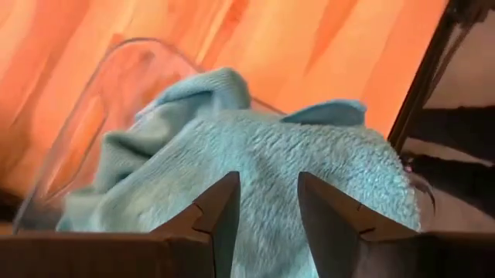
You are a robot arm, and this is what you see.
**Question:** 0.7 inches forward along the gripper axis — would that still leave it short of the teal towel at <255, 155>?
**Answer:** Yes.

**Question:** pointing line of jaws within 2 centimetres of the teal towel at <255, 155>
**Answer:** Yes.

